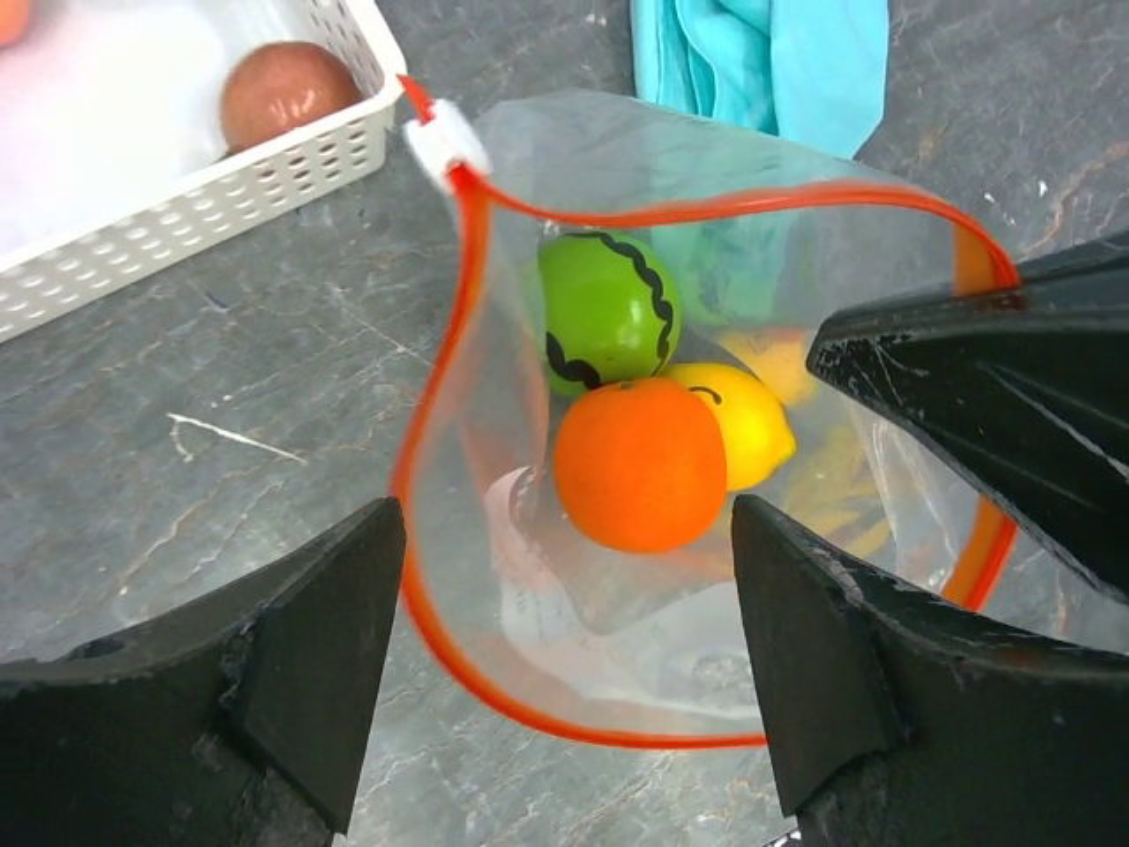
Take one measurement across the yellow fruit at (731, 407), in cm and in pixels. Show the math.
Actual span ≈ 6.2 cm
Edge pixels: (707, 363), (770, 475)
Span in pixels = √((770 − 707)² + (475 − 363)²) = 129 px
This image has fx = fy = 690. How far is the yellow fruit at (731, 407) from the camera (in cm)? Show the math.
Depth = focal length × actual span ÷ span in pixels = 690 × 6.2 ÷ 129 = 33.2 cm
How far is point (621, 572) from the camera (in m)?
0.363
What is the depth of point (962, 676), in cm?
6.1
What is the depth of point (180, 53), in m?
0.347
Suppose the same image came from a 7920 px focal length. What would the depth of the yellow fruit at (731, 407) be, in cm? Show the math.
Depth = focal length × actual span ÷ span in pixels = 7920 × 6.2 ÷ 129 = 380.7 cm
